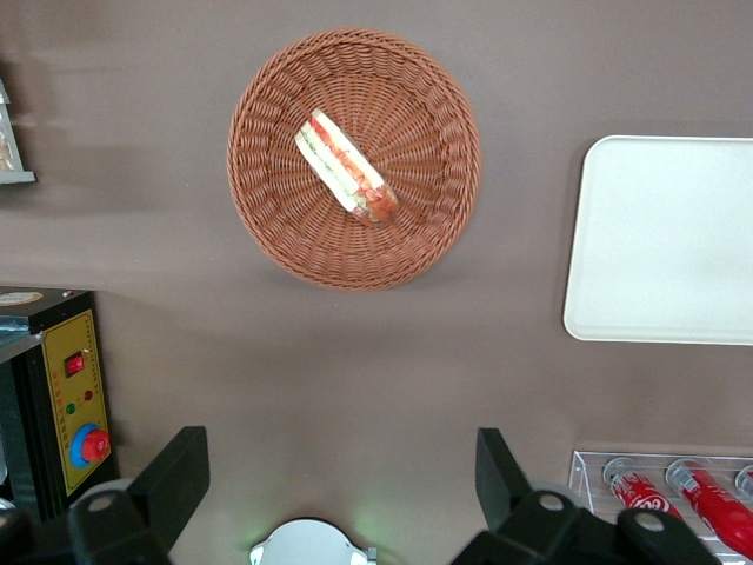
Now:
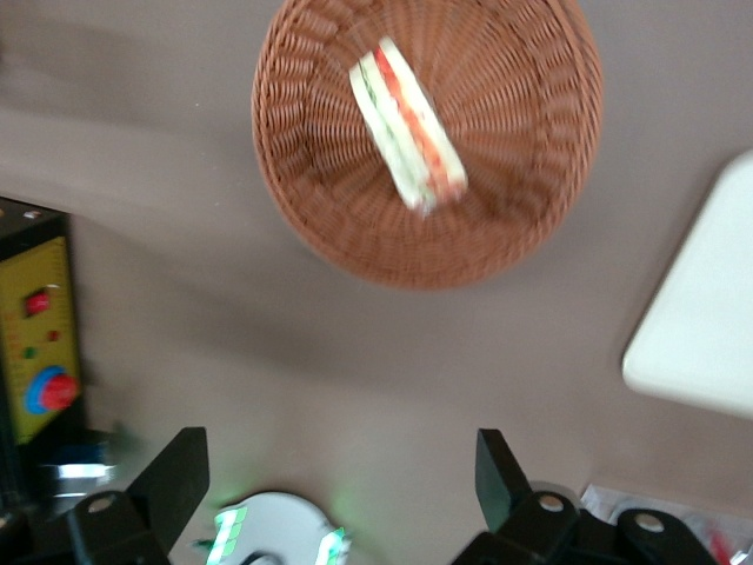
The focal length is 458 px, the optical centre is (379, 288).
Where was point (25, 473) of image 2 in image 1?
hidden
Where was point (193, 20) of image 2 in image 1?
[178, 126]
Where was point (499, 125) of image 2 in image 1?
[412, 154]
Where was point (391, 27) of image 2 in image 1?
[317, 101]
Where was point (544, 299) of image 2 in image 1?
[485, 283]
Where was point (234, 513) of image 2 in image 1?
[263, 547]
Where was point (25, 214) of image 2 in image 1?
[63, 294]
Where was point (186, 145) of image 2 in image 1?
[182, 217]
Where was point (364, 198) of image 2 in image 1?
[324, 230]
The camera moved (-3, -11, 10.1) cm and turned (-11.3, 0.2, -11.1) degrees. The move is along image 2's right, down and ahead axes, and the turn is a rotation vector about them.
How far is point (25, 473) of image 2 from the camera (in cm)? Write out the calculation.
In image 1: hidden, so can't triangulate
Depth: about 52.6 cm
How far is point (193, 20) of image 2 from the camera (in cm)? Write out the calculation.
In image 1: (178, 126)
Lens distortion: small
Without the rotation = (178, 126) rotated by (11.3, -0.2, 11.1) degrees = (203, -26)
Disparity in y = -26 - 20 = -46 px
Pixels from centre = -26 - 288 = -314 px
Depth = (focal length * move down - pixels from centre * move ahead) / disparity = (458 * (-11) - (-314) * 10.1) / (-46) = (-5038 - (-3171.4)) / (-46) = -1866.6 / (-46) = 40.6 cm
